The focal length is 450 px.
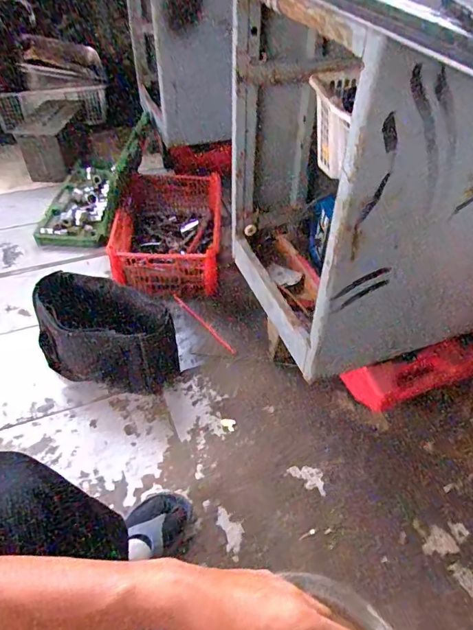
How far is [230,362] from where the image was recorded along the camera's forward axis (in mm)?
1081

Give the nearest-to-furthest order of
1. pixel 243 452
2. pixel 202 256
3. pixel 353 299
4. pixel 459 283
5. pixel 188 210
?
pixel 353 299 → pixel 459 283 → pixel 243 452 → pixel 202 256 → pixel 188 210

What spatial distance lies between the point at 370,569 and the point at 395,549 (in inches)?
2.40

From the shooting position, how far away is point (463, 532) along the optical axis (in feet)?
2.680

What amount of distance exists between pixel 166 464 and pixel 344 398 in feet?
1.323

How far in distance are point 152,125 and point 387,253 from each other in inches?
43.40

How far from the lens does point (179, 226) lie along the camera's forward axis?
1.363 meters

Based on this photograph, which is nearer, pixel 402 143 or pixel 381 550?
pixel 402 143

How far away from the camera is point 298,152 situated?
927 millimetres

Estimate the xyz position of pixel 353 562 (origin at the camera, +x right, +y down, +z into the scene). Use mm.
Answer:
(202, 426, 777)

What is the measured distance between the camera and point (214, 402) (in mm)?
1003

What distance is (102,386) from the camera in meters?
0.996

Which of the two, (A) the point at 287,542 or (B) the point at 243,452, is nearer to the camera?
(A) the point at 287,542

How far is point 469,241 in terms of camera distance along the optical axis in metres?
0.701

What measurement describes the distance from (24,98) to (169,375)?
1281 millimetres

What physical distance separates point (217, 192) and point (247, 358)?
53.6 cm

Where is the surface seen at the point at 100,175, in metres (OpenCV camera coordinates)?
(-0.447, -0.461, 1.488)

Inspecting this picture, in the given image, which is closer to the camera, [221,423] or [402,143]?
[402,143]

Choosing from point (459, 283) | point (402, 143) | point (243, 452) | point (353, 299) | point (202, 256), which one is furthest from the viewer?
point (202, 256)

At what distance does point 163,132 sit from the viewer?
1.485 m

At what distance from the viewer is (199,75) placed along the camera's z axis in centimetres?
127.4

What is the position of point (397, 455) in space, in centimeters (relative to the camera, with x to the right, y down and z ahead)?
(32.1, 28.1, 90.4)

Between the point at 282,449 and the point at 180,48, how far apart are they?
3.441 feet
